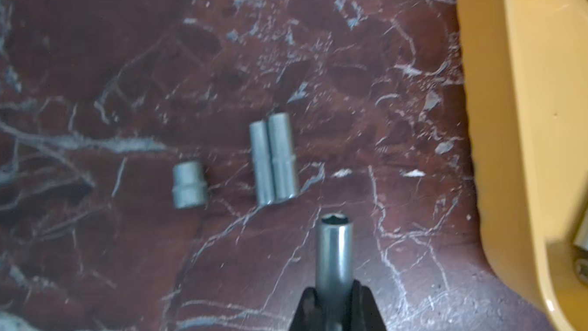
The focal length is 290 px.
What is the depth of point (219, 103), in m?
0.187
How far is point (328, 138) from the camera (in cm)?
19.4
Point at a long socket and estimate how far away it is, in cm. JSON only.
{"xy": [334, 252], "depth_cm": 8.6}
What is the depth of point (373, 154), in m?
0.197
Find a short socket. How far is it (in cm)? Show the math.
Position in the image: (188, 184)
Edge pixels: (185, 162), (191, 207)
Apparent span = √((191 − 185)² + (207 − 162)²) = 45 px
Physical span ≈ 2.4 cm
Depth = focal length × physical span ÷ apparent span = 290 × 2.4 ÷ 45 = 15.5 cm
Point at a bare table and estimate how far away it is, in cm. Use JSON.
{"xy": [53, 21], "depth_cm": 17.8}
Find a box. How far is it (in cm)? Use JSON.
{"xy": [507, 125], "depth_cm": 15.0}
